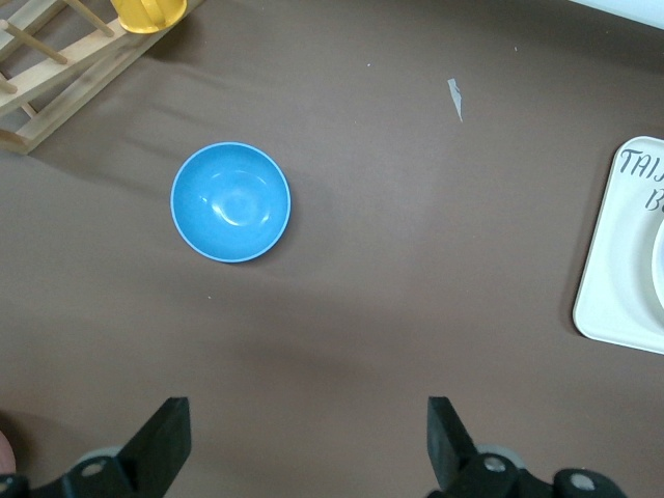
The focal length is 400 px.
In this picture, how far from the camera is the point at (x=275, y=312) (millimeters)? Roughly is fine. Answer in JSON.
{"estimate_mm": 516}
Find the real distance, not the image one, between the point at (x=275, y=312) and the point at (x=446, y=102). (Unit: millimeters) Roughly is fine. Answer in JSON.
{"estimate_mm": 342}
Depth to the point at (x=317, y=386), please. (Unit: millimeters) Roughly is fine. Answer in JSON.
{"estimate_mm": 524}
How far does the point at (x=111, y=226) lie from the point of view of this shot (millimeters)? Roughly is fine. Answer in JSON.
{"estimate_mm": 504}
What is the true 3D distance from the point at (x=111, y=226) to the point at (x=635, y=269) (millimeters)? Roughly is fine. Answer in JSON.
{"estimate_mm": 676}
In this picture, how far from the camera is the point at (x=61, y=375) (millimeters)? Roughly is fine. Answer in JSON.
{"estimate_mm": 516}
Tell me the distance from the viewpoint to the point at (x=446, y=102). (Unit: millimeters) Roughly is fine. Answer in JSON.
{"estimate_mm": 501}
